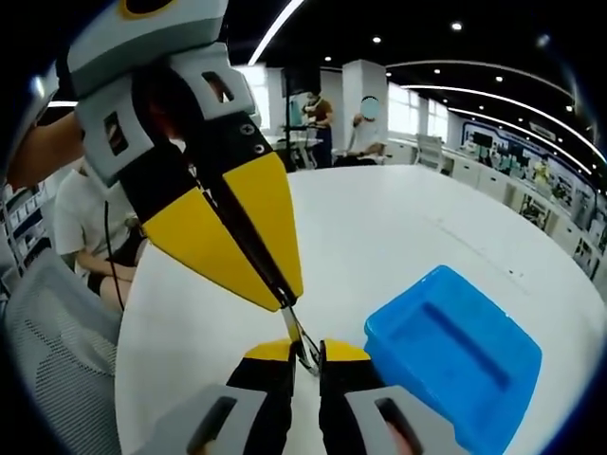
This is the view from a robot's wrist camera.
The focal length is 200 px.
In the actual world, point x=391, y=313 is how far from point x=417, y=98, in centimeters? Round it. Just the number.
605
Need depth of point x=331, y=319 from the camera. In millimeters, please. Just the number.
195
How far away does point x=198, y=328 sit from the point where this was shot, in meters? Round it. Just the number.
0.18
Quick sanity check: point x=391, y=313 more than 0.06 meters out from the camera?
Yep
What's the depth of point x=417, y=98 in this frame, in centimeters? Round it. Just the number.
375
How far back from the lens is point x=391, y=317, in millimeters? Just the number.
149
